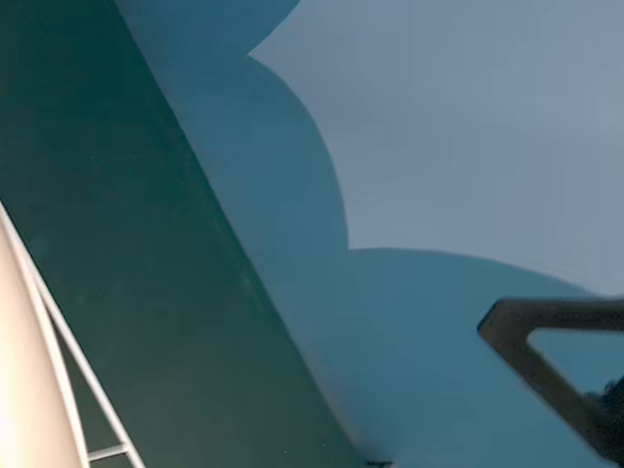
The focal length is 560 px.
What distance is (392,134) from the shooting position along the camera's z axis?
22.06 inches

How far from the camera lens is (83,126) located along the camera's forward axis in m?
0.46

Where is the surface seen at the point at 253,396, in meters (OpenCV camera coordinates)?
(-0.058, 0.149, 0.560)

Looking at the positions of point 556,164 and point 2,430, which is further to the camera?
point 556,164

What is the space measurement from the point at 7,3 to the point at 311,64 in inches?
10.69

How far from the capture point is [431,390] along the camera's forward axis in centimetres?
65.2

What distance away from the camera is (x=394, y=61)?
21.08 inches

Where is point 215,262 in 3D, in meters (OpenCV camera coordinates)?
(-0.096, 0.027, 0.564)

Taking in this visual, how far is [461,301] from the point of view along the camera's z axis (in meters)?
0.60

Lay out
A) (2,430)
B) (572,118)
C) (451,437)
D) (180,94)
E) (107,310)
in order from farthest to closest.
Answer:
(451,437), (180,94), (572,118), (107,310), (2,430)

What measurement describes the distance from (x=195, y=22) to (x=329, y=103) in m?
0.15

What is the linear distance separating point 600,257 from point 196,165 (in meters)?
0.34

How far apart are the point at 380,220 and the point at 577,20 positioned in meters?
0.20

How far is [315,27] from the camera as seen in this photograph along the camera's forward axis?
539mm

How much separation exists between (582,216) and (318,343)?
10.18 inches

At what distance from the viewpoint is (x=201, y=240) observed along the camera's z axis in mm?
557

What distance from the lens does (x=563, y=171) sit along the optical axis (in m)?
0.54

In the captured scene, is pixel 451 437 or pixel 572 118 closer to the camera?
pixel 572 118

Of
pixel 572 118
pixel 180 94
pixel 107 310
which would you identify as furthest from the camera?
pixel 180 94

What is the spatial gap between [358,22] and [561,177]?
0.20 m

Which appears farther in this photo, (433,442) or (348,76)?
(433,442)

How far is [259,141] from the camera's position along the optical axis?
1.946 feet

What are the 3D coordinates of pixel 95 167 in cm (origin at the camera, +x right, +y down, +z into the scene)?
(-18.3, -5.5, 46.2)
